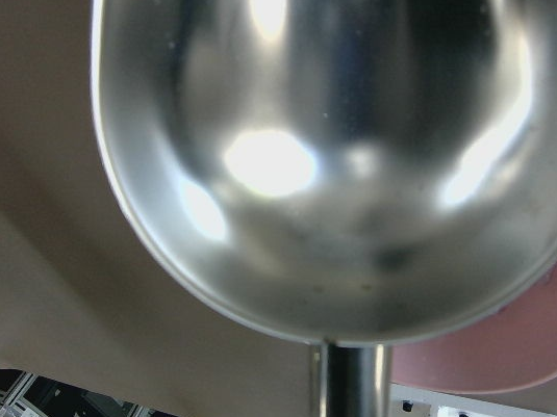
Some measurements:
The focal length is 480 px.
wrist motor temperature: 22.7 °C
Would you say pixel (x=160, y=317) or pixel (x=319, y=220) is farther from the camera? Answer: Pixel (x=160, y=317) sits farther back.
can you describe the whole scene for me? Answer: a shiny metal bowl-shaped utensil with a handle fills most of the view, with bright light reflecting off its inside. behind it is a plain brownish-grey surface, with part of a rounded pink object on the right. some dark and light clutter shows along the bottom edge.
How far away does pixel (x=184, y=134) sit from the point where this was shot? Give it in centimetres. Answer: The camera is 10.9 cm from pixel (x=184, y=134).
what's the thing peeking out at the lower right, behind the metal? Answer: it's a smooth pink object with a rounded edge, maybe a bowl or plate.
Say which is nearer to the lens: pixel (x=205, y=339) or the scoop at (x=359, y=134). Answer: That's the scoop at (x=359, y=134).
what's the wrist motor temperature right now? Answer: the wrist motor is at 22.7 °C.
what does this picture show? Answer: a close-up of a shiny, empty metal ladle or scoop held over a brownish-grey surface, with something pink partly hidden behind it.
